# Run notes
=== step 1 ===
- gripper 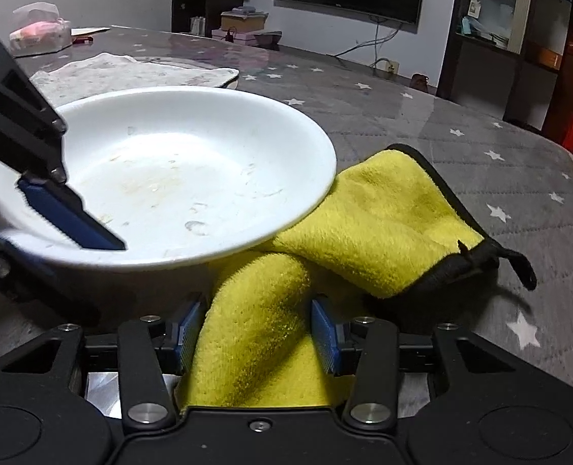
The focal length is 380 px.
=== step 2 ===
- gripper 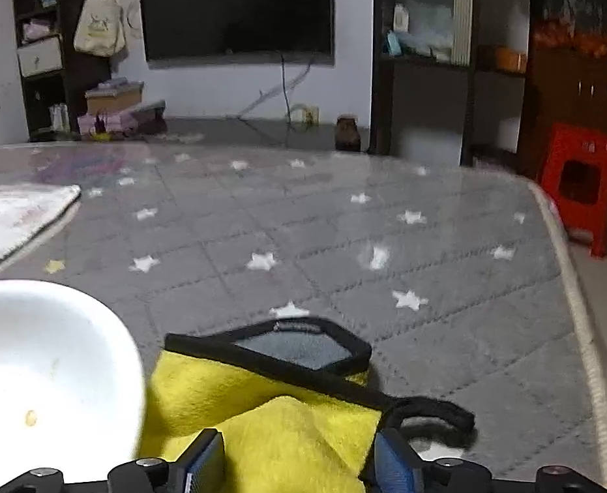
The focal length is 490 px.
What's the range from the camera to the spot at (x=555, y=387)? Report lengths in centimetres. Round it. It's about 23 centimeters away.
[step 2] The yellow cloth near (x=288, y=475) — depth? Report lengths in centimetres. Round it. It's 12 centimeters away.
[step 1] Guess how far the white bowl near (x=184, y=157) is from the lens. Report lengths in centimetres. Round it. Around 28 centimeters.
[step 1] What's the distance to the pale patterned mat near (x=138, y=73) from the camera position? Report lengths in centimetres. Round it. Close to 49 centimeters.
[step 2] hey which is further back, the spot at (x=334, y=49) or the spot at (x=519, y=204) The spot at (x=334, y=49) is deeper.
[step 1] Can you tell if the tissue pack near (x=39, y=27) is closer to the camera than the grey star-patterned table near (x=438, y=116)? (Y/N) N
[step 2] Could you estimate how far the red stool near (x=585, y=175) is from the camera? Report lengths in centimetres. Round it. It's about 175 centimeters away.
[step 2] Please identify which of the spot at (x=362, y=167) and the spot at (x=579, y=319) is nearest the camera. The spot at (x=579, y=319), I think.
